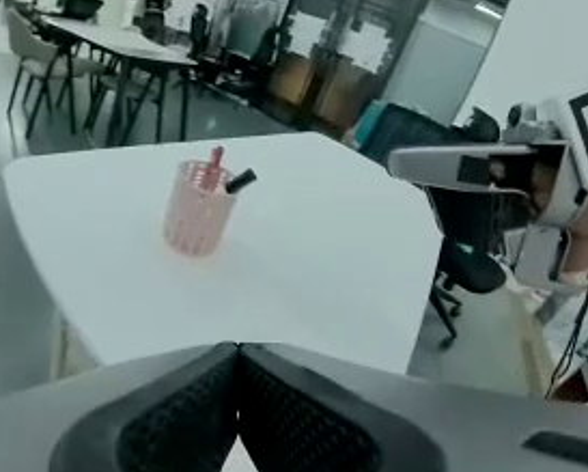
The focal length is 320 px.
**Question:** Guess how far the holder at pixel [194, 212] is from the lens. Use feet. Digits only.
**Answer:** 1.3

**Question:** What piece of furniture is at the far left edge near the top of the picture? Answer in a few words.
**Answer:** A chair

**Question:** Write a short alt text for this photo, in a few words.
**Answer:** Robot gripper facing a pen holder on a table

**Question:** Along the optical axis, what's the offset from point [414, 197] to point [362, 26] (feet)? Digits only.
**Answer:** 8.0

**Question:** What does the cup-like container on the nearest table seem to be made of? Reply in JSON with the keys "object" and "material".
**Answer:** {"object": "container", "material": "plastic"}

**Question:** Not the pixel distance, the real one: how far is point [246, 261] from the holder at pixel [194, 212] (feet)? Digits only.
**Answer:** 0.3

